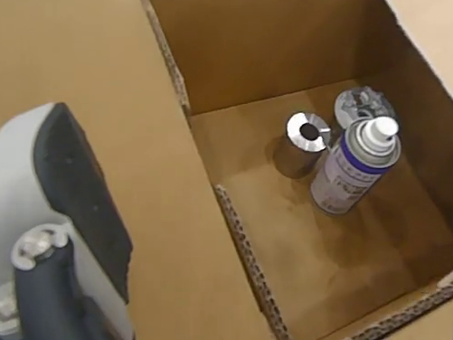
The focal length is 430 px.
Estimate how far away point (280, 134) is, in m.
0.426
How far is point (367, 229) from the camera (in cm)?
39.3
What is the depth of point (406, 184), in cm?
43.2
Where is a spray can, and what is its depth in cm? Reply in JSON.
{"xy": [367, 149], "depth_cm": 31.3}
